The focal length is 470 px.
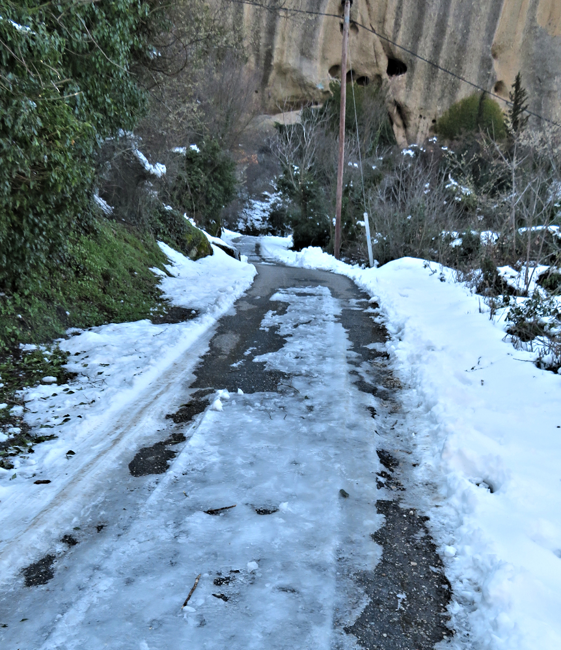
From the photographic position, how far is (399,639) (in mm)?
2145

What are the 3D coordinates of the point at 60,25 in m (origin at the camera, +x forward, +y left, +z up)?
(5.18, 2.43, 3.31)

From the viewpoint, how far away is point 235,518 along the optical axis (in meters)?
2.91

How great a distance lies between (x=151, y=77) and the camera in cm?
865

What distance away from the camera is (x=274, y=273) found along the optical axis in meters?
13.9

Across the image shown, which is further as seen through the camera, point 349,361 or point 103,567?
point 349,361

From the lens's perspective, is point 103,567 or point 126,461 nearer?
point 103,567

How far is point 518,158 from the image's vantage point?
833 centimetres

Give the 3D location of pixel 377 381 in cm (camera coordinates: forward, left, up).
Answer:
(515, -107, -62)

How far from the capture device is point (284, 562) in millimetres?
2557

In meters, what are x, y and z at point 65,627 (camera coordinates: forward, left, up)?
(2.16, 0.99, -1.40)

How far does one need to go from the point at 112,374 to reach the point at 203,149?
20.1m

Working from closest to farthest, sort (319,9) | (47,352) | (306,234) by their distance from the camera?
(47,352), (306,234), (319,9)

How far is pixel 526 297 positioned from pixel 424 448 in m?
3.98

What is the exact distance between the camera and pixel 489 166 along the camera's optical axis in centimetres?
2227

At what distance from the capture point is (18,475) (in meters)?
3.32

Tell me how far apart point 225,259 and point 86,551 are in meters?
14.6

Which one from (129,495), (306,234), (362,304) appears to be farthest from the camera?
(306,234)

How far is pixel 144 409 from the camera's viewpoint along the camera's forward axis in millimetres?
4391

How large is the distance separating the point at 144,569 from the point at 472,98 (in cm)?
4331

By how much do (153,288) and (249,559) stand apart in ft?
25.6

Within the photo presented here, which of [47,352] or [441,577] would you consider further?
[47,352]

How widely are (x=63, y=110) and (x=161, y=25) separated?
4.08m
